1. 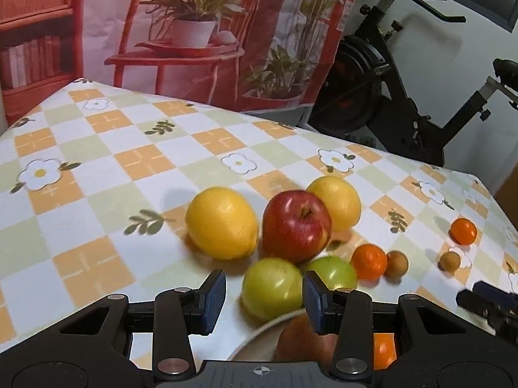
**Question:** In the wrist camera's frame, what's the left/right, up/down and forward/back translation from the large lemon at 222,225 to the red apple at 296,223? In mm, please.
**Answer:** right: 57 / up: 1 / forward: 8

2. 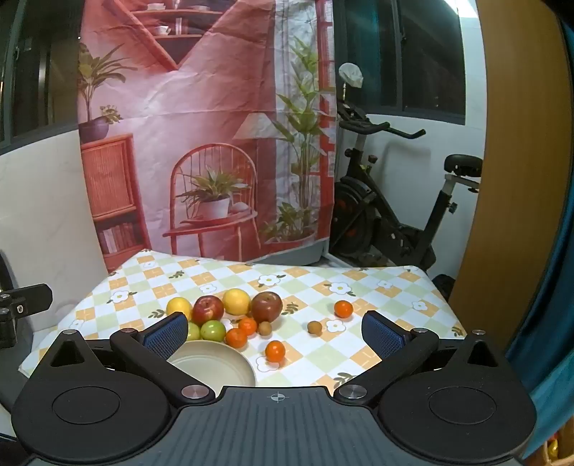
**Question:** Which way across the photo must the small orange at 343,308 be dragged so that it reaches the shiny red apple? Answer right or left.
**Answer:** left

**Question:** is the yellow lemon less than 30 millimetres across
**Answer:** No

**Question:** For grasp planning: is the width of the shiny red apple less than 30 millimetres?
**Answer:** No

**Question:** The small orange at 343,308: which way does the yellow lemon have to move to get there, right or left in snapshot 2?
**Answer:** right

